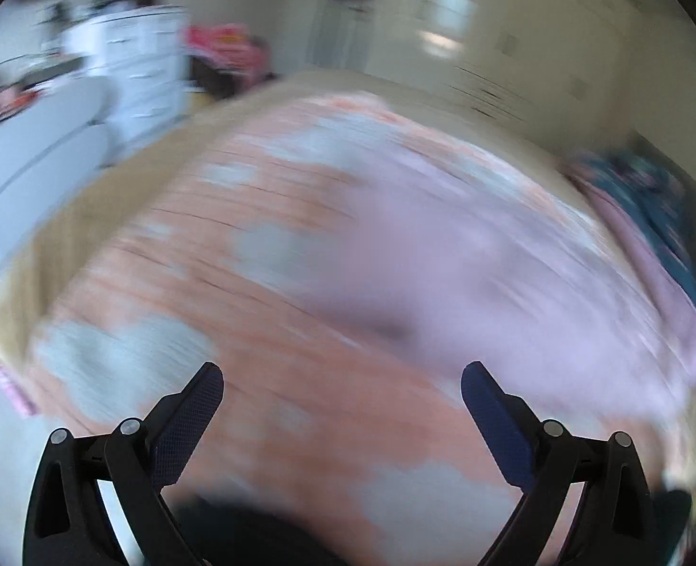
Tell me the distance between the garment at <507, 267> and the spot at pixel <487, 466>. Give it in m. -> 0.233 metres
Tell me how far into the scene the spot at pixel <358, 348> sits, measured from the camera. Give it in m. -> Estimated at 0.230 metres.
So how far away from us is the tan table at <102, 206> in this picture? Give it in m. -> Close to 0.277 metres.
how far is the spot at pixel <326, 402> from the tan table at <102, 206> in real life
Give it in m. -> 0.370 metres or so.
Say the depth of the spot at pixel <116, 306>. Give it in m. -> It's roughly 0.190 metres from the lens.
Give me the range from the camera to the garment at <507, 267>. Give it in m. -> Roughly 0.325 metres.
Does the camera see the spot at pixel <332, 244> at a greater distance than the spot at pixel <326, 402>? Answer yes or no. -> yes
